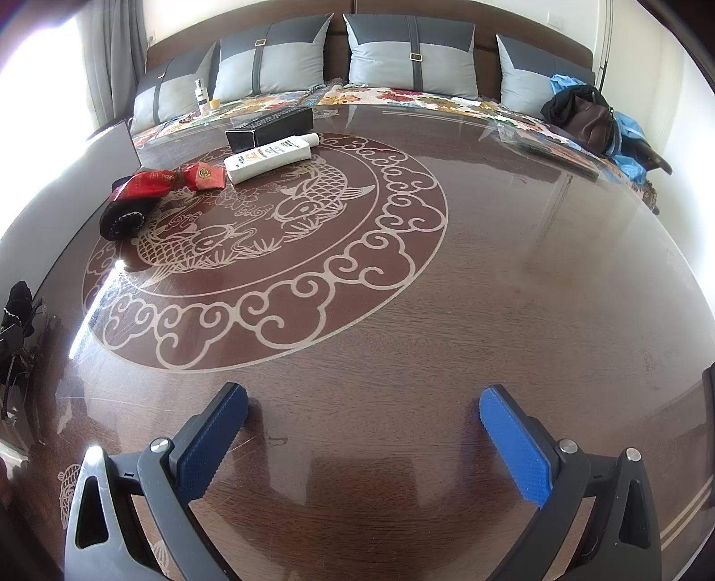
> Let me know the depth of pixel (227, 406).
0.091 m from the camera.
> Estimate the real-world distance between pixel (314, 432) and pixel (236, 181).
The distance is about 0.228 m.
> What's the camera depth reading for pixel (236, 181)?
It's about 0.220 m away.
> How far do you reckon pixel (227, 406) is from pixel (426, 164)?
0.264 m
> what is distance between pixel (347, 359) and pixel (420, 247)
0.089 m
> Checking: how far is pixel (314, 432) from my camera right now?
About 0.105 m.
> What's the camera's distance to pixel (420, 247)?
Looks like 0.170 m.
